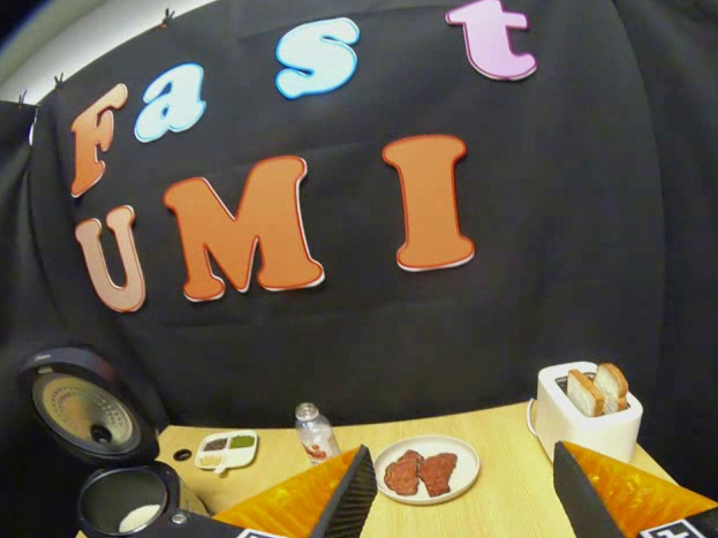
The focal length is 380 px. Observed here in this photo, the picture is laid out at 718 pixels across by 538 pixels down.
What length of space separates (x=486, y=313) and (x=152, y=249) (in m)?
0.83

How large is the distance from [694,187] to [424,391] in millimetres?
819

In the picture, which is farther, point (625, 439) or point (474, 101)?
point (474, 101)

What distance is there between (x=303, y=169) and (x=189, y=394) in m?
0.74

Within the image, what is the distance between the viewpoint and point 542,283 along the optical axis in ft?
2.36

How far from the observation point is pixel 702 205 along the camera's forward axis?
499 millimetres

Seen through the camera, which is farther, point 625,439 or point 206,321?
point 206,321

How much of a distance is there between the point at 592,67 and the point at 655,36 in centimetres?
21.2

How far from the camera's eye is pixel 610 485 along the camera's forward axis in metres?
0.08

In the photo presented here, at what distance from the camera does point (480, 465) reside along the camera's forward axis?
558 millimetres

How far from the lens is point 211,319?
85.0 centimetres

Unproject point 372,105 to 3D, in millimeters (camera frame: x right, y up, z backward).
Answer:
(9, 388, -706)

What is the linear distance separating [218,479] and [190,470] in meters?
0.10

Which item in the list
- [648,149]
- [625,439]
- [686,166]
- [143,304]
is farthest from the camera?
[143,304]

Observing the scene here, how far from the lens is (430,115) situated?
0.69 meters

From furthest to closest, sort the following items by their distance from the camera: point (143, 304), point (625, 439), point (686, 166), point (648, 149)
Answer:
point (143, 304) → point (648, 149) → point (686, 166) → point (625, 439)

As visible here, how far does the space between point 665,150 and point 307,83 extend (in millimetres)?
824

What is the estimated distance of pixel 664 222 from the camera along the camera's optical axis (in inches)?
24.42

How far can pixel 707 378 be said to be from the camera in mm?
500

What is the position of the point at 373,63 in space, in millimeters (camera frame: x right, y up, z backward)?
(0, 503, -687)

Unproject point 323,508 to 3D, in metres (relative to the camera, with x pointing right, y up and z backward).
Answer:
(-0.017, -0.084, -0.094)

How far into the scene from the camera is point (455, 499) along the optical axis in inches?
19.09

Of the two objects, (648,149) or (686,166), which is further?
(648,149)
